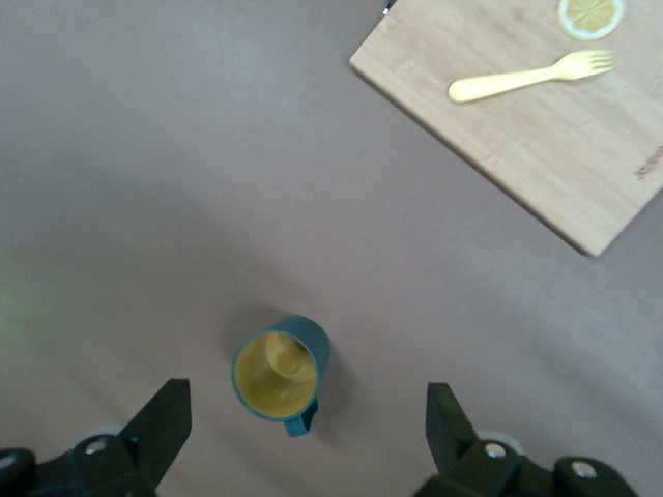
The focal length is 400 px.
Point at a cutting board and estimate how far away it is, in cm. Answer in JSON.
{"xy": [574, 149], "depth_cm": 40.4}
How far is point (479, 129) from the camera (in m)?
0.414
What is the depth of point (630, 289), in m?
0.411
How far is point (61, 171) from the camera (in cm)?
49.0
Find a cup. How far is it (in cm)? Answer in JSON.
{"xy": [280, 364], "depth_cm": 45.0}
